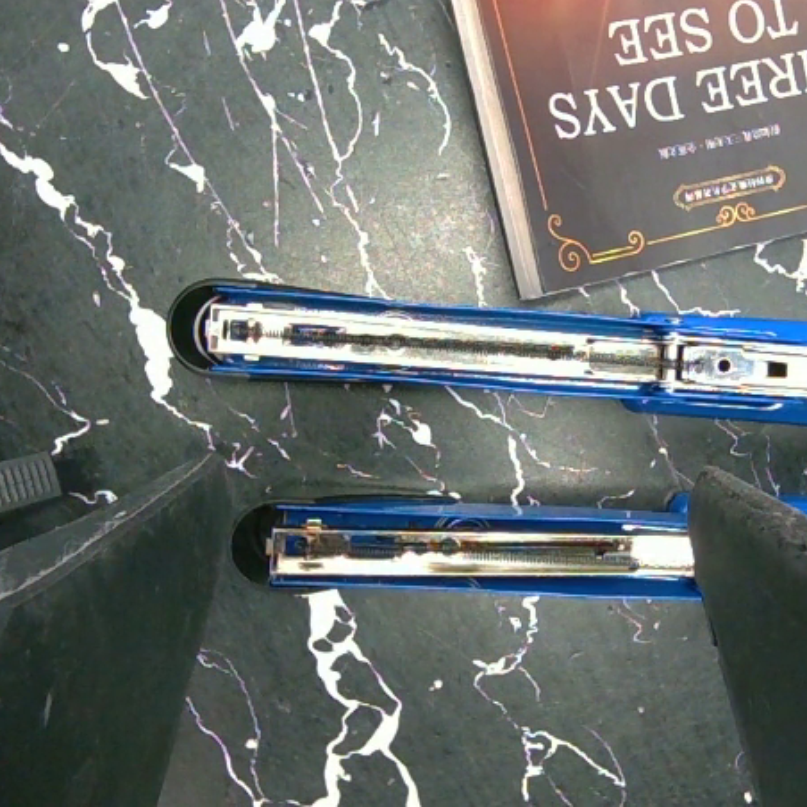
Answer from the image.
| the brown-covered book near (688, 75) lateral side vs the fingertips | Right |
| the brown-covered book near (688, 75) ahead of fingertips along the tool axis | 145 millimeters |
